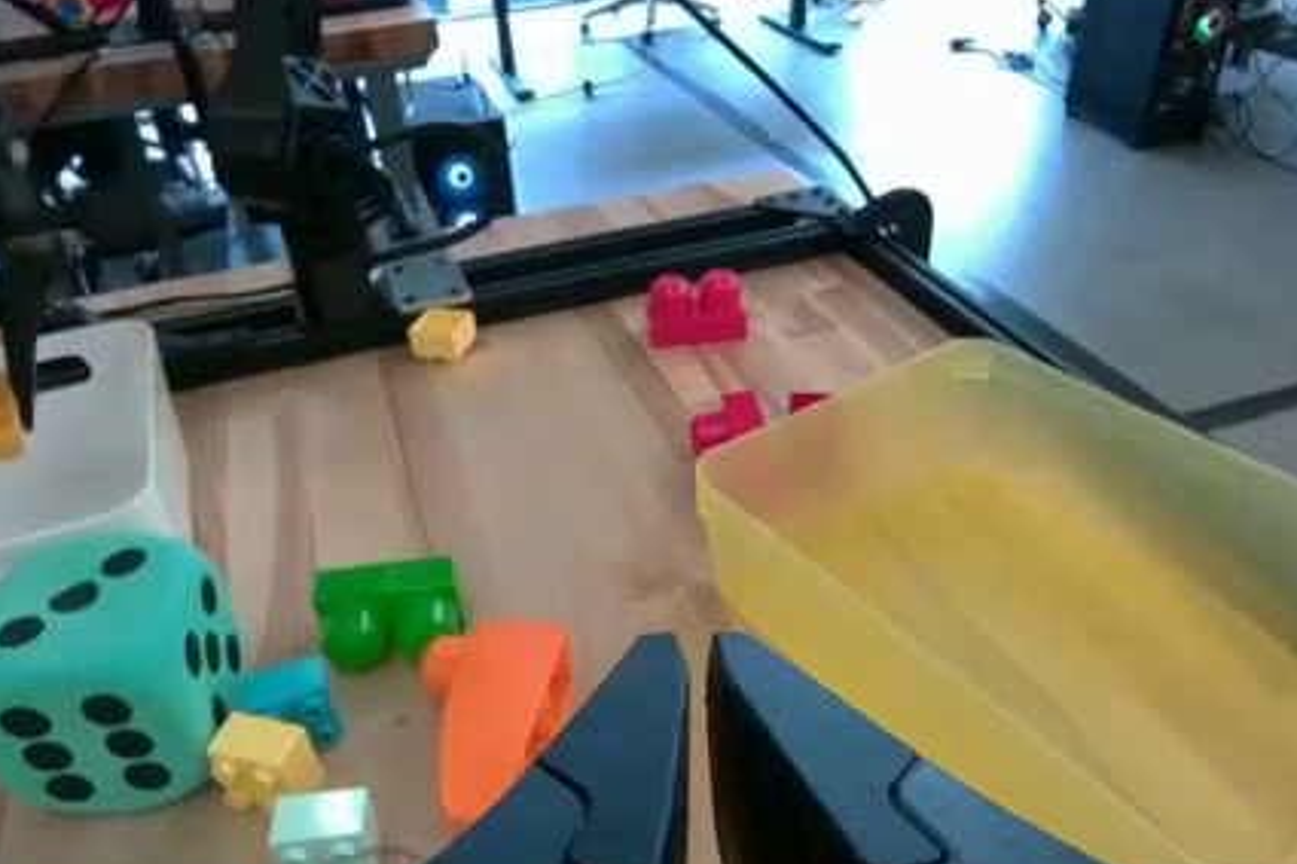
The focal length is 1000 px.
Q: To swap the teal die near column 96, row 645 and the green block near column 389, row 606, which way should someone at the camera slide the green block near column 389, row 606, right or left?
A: left
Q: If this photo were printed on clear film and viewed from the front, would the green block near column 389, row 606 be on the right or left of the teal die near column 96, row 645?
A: right
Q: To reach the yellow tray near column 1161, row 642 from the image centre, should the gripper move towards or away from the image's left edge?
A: away from
